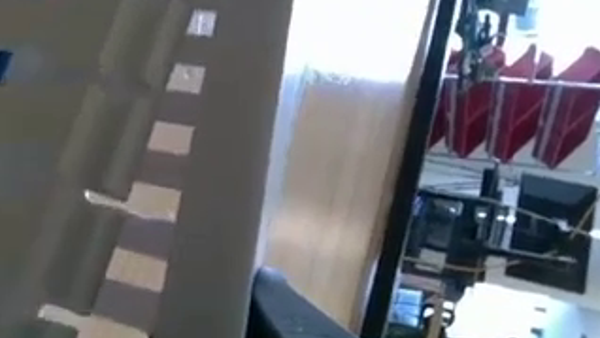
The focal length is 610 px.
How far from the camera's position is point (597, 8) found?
299.0 cm

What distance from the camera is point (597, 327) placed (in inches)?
140.74

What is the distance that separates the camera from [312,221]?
0.347 metres

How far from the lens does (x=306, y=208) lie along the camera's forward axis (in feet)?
1.086

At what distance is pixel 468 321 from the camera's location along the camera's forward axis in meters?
3.158

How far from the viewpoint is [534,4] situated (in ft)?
9.775

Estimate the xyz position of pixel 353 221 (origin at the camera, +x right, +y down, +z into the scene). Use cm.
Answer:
(3.6, 3.8, 45.4)

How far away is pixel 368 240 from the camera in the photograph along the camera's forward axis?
0.525m

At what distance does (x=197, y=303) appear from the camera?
0.073 m

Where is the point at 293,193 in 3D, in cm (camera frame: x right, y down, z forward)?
(-0.5, 1.2, 30.5)

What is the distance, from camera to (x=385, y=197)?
1.886ft

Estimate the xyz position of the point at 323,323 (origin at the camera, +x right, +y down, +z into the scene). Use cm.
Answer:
(0.3, 2.1, 8.3)
